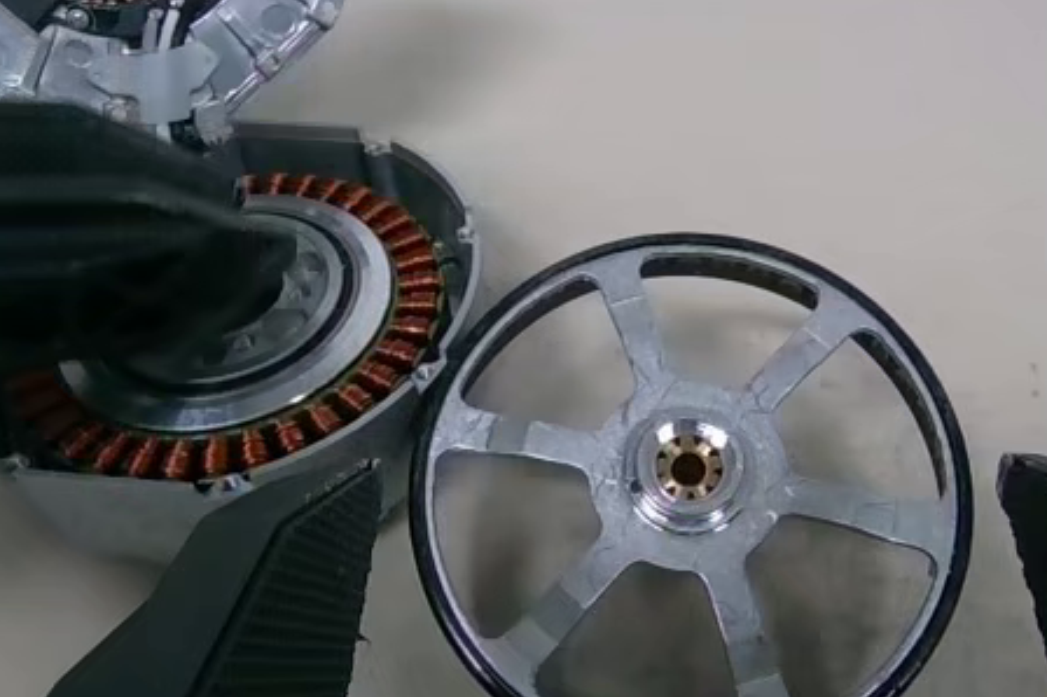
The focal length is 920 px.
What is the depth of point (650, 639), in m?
0.15
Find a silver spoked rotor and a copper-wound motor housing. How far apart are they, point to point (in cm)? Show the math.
Silver spoked rotor: pixel (685, 466), depth ≈ 13.9 cm
Copper-wound motor housing: pixel (125, 452), depth ≈ 14.9 cm
Gap across the image ≈ 9.1 cm
Depth gap = 14.9 - 13.9 = 1.0 cm
Total distance = sqrt(gap across the image^2 + depth gap^2) = sqrt(9.1^2 + 1.0^2) = 9.2 cm
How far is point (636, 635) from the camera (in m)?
0.15
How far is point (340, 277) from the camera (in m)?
0.17
